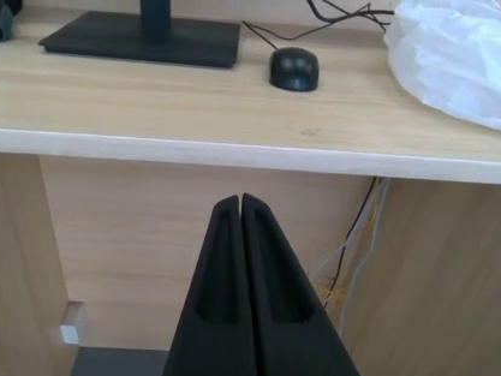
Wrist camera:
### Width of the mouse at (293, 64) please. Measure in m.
0.05

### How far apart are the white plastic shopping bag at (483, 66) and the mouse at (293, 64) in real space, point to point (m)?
0.16

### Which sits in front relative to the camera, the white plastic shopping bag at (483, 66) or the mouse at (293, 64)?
white plastic shopping bag

